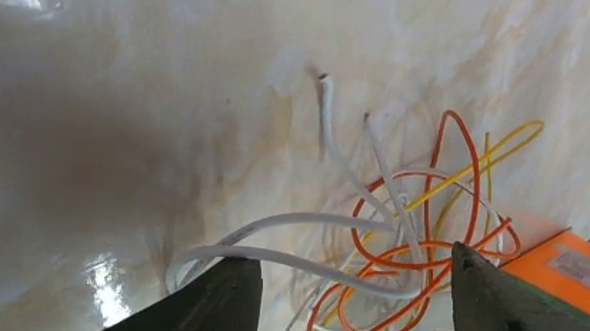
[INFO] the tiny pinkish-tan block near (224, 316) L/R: No tiny pinkish-tan block in this image.
